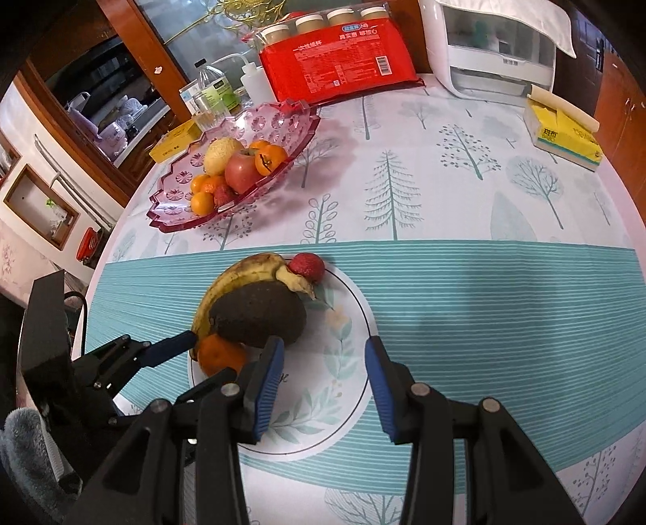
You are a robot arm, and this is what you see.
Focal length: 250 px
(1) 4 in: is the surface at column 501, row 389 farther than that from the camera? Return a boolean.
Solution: True
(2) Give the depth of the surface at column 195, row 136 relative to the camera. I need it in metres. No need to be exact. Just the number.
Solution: 0.50
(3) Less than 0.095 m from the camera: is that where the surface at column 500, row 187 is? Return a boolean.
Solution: False
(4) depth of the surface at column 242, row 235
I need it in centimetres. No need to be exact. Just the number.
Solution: 29
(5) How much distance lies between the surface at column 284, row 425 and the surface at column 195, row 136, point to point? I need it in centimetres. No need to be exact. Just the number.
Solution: 66
